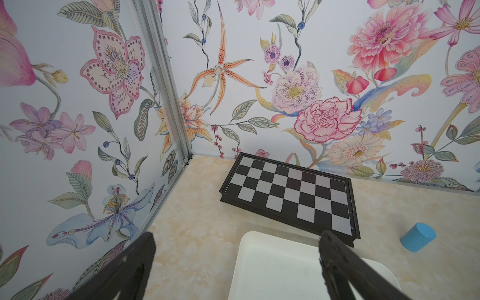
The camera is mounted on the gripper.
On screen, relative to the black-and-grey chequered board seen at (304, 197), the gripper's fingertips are lower.
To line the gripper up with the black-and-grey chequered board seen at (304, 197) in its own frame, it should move 6.4 inches right and 7.9 inches down.
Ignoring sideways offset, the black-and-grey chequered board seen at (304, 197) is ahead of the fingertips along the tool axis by 9.9 inches.
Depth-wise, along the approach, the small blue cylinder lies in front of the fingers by 6.0 inches.
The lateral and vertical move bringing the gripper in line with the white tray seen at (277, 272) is 3.0 inches right and 10.3 inches down.
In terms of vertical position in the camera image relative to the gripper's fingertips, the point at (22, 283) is further down.
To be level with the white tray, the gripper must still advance 4.9 inches.
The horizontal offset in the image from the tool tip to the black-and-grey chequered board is 6.4 inches right.
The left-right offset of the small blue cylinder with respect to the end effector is 13.8 inches right.
